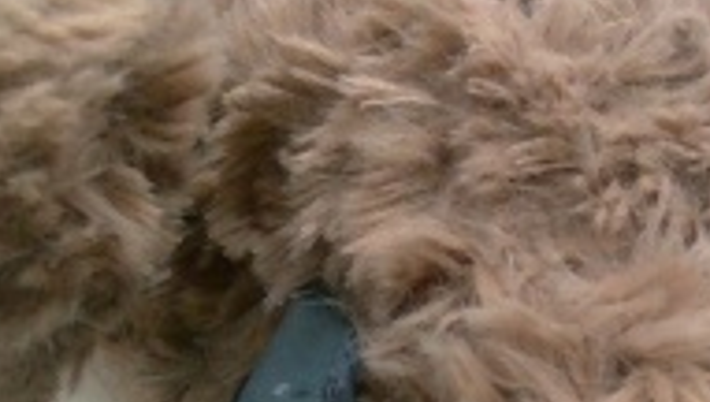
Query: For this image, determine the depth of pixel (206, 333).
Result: Depth: 10.2cm.
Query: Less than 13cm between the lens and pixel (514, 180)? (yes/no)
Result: Yes
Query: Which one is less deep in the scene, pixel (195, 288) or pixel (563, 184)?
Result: It looks like pixel (563, 184) is nearer.
